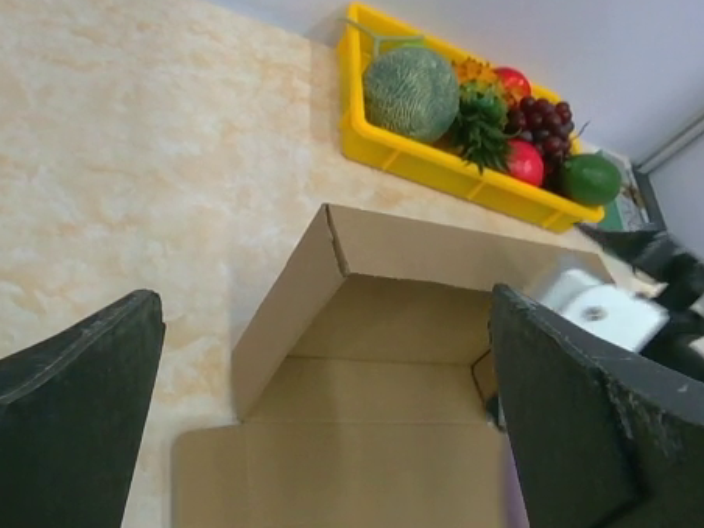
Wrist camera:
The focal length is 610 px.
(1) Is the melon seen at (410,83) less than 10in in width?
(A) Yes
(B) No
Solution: (A)
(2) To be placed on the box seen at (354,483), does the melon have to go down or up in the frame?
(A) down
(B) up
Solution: (A)
